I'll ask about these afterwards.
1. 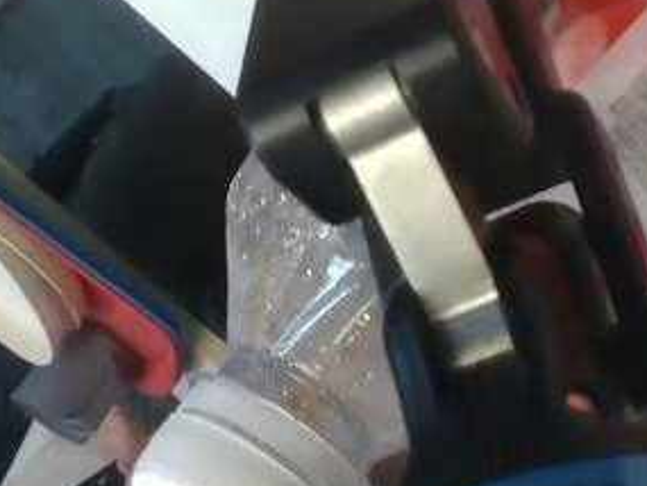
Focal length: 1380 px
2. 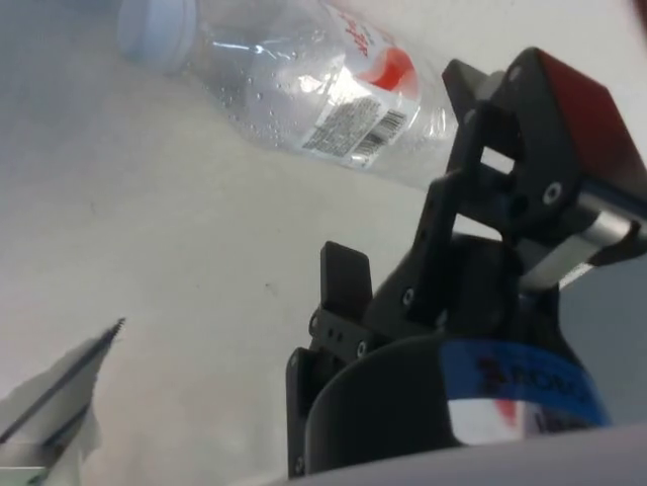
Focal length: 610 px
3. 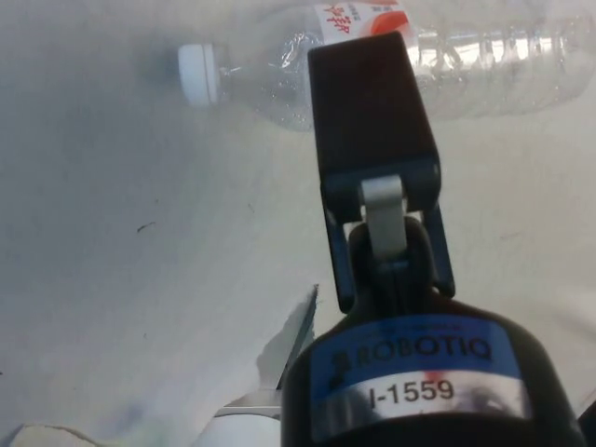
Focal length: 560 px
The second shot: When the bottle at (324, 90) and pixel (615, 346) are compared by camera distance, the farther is pixel (615, 346).
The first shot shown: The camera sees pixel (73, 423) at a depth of 4.3 ft.
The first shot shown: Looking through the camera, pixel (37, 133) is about 10.7 ft away.
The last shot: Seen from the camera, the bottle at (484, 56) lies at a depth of 1.0 ft.
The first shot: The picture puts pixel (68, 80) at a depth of 9.5 ft.
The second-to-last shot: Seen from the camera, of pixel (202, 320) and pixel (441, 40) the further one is pixel (202, 320).
